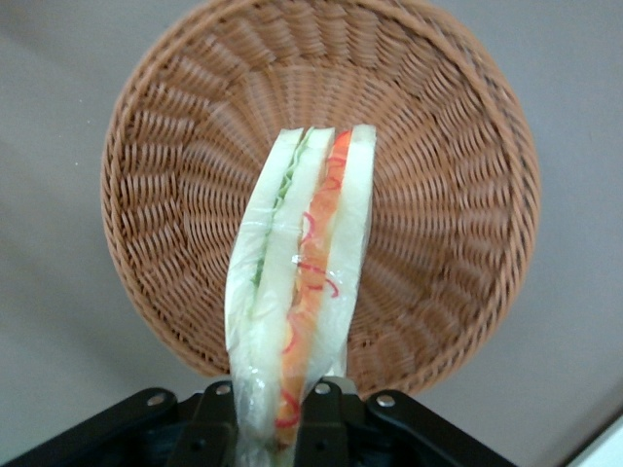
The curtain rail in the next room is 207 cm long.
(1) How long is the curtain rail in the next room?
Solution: 207 cm
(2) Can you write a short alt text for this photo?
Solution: A gripper reaches a sandwich in clear wrapping over a round woven basket.
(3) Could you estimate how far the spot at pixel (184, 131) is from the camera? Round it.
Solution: 29 centimetres, roughly.
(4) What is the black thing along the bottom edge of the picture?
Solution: A robot gripper
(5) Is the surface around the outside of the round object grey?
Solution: Yes, the surface around it is grey.
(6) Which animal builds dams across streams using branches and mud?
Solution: The beaver
